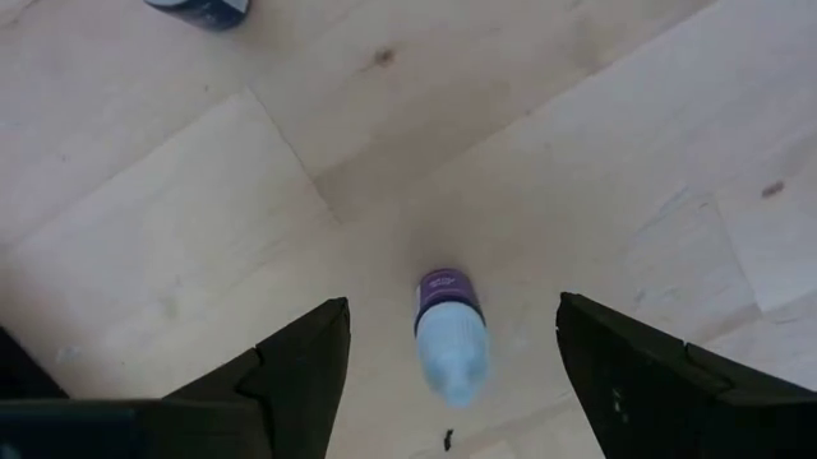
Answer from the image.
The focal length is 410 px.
Distance from the fingertips to the purple cap at (x=448, y=334): 1.6 cm.
